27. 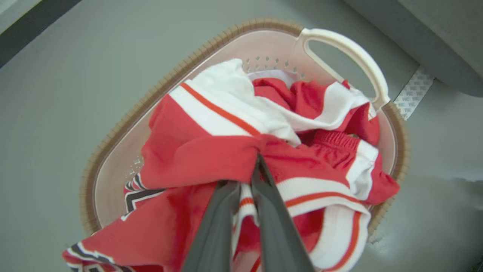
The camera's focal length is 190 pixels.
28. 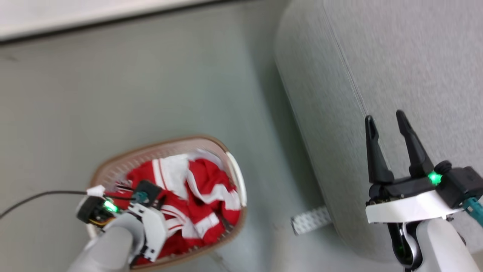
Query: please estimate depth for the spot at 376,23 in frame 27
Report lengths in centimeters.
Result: The spot at 376,23 in frame 27 lies at roughly 31.7 centimetres from the camera.
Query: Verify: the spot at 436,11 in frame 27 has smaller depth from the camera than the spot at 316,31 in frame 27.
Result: no
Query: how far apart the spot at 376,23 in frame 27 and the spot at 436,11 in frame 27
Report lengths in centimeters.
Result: Straight-line distance, the spot at 376,23 in frame 27 to the spot at 436,11 in frame 27: 9.9 centimetres.
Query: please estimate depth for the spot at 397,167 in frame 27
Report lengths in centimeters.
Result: The camera sees the spot at 397,167 in frame 27 at a depth of 17.1 centimetres.
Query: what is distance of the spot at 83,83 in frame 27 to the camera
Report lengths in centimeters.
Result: Seen from the camera, the spot at 83,83 in frame 27 lies at a depth of 34.8 centimetres.
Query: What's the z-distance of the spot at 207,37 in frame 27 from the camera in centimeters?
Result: Relative to the camera, the spot at 207,37 in frame 27 sits at a depth of 36.5 centimetres.
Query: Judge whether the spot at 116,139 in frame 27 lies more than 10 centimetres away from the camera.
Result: yes
